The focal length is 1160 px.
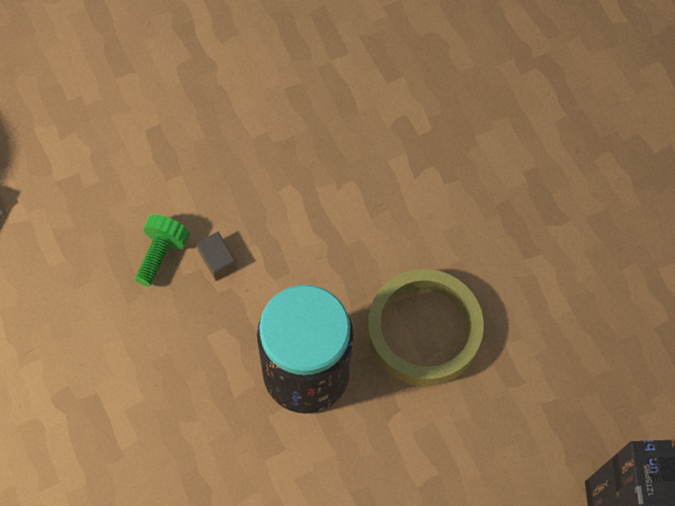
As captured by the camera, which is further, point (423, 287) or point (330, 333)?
point (423, 287)

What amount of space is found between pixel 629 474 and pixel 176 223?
42.4cm

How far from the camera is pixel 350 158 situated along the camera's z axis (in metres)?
1.049

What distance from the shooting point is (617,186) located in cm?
104.3

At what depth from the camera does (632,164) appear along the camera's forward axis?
41.42 inches

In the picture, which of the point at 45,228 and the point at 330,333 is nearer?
the point at 330,333

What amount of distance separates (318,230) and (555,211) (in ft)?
0.698

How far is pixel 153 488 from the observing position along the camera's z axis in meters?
0.935

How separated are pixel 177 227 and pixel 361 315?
0.175 m

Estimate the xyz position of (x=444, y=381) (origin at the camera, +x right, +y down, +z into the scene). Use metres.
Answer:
(0.089, 0.108, 0.967)

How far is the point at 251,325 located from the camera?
988 millimetres

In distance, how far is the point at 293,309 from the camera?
0.862 metres

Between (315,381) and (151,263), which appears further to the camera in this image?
(151,263)

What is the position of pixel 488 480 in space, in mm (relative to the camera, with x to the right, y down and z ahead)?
(123, 186, 943)

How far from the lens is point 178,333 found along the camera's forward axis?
98.5 cm

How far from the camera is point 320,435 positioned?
954mm

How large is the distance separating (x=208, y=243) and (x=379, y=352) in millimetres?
175
